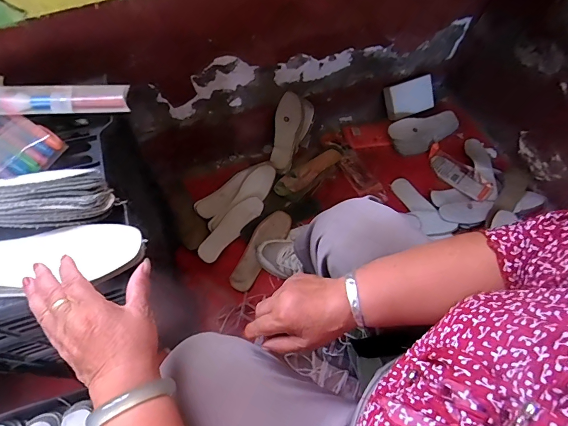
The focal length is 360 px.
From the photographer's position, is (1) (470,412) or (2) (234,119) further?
(2) (234,119)

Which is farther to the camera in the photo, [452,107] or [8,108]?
[452,107]

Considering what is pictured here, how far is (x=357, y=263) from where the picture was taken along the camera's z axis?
1.488 ft

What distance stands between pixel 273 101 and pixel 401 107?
41.5cm

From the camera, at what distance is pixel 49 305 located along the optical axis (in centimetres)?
33.4

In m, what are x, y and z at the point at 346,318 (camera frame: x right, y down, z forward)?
(0.067, 0.113, 0.387)

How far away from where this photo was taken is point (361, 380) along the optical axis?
2.611 feet

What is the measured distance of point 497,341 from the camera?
0.898ft

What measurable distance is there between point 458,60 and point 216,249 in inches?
35.72

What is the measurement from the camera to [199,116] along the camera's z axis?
2.912 feet

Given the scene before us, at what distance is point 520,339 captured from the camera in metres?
0.260

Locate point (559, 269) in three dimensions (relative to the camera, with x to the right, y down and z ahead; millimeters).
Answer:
(236, 49, 310)

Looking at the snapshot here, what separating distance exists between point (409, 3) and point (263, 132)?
1.642 feet

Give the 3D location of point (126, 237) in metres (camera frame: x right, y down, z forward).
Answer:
(-0.177, 0.027, 0.407)

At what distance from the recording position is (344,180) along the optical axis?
3.350 feet

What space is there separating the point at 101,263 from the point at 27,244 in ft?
0.295

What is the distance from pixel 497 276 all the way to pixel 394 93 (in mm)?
839

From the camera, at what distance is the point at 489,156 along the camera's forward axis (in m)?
1.090

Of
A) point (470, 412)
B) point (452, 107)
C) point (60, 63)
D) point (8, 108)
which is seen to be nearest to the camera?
point (470, 412)

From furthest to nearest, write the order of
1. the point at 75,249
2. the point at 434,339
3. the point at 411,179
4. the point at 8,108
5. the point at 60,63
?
the point at 411,179
the point at 60,63
the point at 8,108
the point at 75,249
the point at 434,339

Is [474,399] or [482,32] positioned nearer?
[474,399]

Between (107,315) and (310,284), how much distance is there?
0.205 metres

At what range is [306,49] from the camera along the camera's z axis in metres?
0.882
